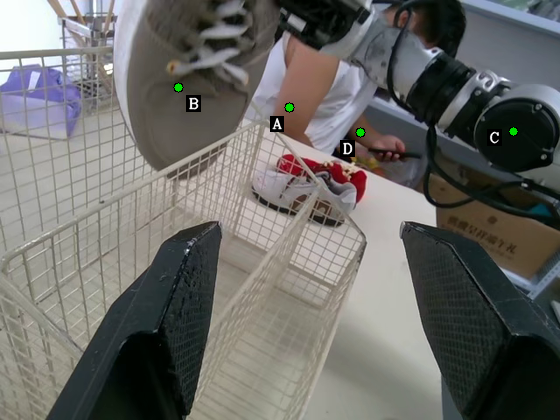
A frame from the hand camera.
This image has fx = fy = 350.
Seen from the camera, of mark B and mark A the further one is mark A.
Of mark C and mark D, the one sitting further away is mark D.
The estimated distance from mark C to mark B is 0.262 m.
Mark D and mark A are 0.315 m apart.
